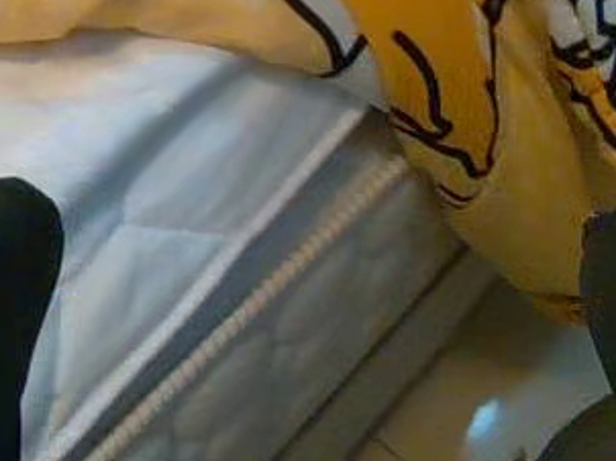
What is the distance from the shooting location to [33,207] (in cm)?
9.3

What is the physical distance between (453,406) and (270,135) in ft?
1.966

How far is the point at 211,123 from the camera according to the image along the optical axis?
0.336m

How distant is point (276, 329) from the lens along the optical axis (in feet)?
1.363

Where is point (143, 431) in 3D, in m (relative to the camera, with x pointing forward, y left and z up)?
(0.356, 0.070, -0.085)

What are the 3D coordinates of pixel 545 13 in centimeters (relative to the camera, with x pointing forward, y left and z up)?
(38.3, -10.8, 9.9)

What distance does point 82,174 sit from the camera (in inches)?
12.03

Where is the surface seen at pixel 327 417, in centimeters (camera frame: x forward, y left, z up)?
(59.6, -1.3, -13.0)

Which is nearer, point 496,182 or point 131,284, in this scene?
point 131,284

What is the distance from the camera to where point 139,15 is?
1.035 feet

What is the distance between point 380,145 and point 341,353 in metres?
0.164

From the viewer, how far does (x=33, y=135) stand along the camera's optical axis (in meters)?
0.305

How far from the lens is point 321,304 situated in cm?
44.7

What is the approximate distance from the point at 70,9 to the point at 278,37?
0.082 metres

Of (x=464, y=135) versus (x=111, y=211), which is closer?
(x=111, y=211)

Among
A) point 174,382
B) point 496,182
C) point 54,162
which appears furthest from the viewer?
point 496,182

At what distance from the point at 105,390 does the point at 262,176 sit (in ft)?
0.354

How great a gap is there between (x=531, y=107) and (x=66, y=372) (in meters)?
0.251

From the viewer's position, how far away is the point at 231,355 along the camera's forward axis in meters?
0.390

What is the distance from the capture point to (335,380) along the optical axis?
0.544 meters

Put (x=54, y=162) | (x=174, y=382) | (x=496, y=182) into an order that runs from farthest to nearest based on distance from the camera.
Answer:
1. (x=496, y=182)
2. (x=174, y=382)
3. (x=54, y=162)

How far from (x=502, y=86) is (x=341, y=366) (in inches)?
8.49

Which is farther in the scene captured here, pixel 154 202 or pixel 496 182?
pixel 496 182
